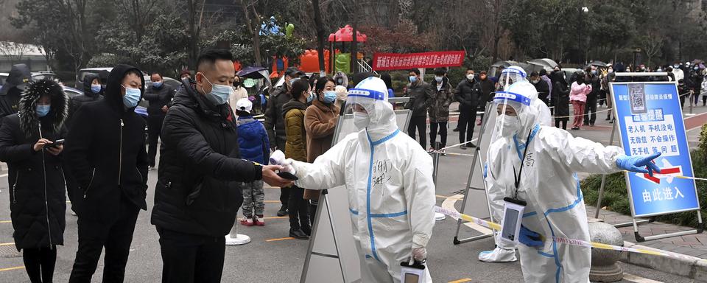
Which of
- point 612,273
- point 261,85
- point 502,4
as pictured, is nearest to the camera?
point 612,273

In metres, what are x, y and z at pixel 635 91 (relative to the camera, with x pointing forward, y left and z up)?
(7.88, -3.12, 0.56)

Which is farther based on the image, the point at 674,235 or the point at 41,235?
the point at 674,235

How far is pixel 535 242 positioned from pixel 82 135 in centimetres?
328

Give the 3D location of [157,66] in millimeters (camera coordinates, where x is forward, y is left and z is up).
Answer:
(32031, 8787, 3359)

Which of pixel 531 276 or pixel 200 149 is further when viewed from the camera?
pixel 531 276

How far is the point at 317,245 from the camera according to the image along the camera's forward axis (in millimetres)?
5324

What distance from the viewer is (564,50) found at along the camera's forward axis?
2016 inches

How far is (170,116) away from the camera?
399cm

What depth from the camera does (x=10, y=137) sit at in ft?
18.6

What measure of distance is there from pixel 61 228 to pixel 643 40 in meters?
55.7

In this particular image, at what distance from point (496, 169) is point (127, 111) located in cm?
279

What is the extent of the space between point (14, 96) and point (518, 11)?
3843 cm

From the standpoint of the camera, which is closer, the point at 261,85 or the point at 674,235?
the point at 674,235

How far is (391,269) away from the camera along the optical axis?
4320 mm

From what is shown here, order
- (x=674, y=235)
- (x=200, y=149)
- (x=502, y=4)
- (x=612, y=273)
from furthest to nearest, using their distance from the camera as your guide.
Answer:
(x=502, y=4) → (x=674, y=235) → (x=612, y=273) → (x=200, y=149)

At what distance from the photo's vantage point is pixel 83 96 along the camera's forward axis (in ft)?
33.0

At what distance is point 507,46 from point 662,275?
39760 mm

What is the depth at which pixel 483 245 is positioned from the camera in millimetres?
7949

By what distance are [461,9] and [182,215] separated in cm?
3681

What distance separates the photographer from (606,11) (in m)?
50.1

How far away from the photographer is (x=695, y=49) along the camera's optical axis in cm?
6462

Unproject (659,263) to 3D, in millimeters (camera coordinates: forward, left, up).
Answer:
(6898, -2962, -1180)
